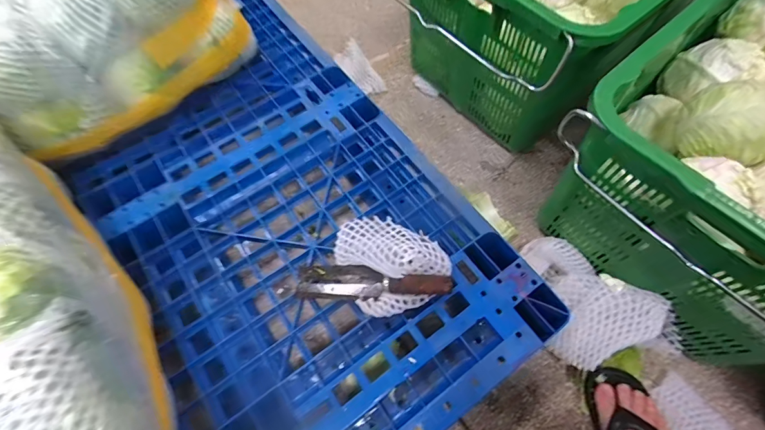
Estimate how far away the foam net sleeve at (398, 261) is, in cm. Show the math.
Opposite edges: (335, 263), (452, 263)
Physical size parallel to the image plane: about 18.2 cm
Apparent size = 452 - 335 = 117 px
Focal length: about 370 px
Depth = focal length * physical size / apparent size = 370 * 18.2 / 117 = 57.6 cm
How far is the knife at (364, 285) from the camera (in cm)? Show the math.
Opposite edges: (297, 283), (453, 282)
Physical size parallel to the image plane: about 24.8 cm
Apparent size = sqrt((453 - 297)^2 + (283 - 282)^2) = 156 px
Depth = focal length * physical size / apparent size = 370 * 24.8 / 156 = 58.8 cm
